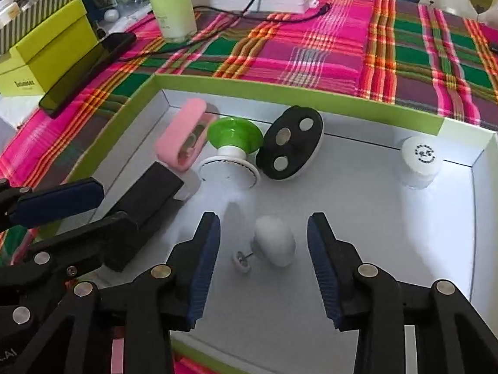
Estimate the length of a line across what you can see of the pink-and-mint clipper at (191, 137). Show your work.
Physical size ≈ 2.7 cm
Opposite edges: (171, 122), (203, 146)
Size in pixels = √((203 - 171)² + (146 - 122)²) = 40 px
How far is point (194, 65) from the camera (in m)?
0.25
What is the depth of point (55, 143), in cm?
22.1
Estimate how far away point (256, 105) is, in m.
0.17
